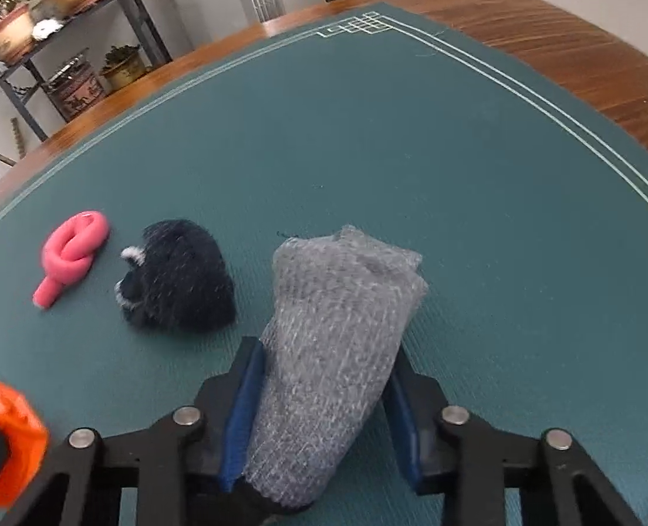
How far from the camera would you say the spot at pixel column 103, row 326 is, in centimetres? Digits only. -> 18.5
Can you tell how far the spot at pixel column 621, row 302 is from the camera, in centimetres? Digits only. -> 12.3
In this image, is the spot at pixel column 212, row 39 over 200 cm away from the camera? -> No
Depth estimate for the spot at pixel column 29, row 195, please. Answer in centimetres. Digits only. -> 33.1
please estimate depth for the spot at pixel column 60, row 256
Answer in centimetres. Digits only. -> 19.5
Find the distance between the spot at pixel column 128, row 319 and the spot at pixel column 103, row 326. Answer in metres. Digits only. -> 0.024
